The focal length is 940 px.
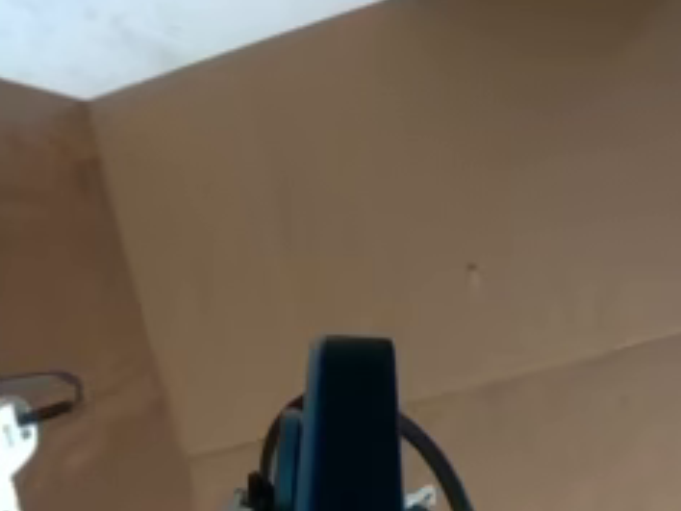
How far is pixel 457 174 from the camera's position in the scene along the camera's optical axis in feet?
3.176

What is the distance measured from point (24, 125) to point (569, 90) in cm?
53.5

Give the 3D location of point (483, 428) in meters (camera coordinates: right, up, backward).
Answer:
(0.147, -0.178, -0.976)

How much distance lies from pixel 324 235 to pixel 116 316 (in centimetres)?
23.2

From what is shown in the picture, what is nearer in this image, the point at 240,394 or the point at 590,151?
the point at 590,151

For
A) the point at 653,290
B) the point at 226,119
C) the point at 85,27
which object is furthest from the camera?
the point at 226,119

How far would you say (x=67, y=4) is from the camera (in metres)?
0.710

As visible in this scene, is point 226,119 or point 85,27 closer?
point 85,27

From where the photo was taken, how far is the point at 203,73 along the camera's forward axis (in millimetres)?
1013

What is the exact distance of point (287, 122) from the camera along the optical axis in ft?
3.275

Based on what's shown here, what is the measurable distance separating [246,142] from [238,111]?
0.117ft

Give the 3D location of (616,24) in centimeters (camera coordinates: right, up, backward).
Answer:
(27.4, 23.0, -92.7)

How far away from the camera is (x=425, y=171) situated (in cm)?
97.4

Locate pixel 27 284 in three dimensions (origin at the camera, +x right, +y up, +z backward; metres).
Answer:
(-0.271, -0.024, -0.809)

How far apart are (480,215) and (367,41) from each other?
21.6 cm

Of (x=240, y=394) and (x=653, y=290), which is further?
(x=240, y=394)

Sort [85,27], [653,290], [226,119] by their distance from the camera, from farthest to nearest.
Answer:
[226,119]
[653,290]
[85,27]

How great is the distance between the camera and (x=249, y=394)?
3.347 ft

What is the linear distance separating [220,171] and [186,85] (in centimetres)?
10.3

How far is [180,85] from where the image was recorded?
1.019 metres

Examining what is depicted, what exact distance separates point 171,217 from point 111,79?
162mm

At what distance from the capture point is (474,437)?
0.978 m

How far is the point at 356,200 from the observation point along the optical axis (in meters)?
0.989
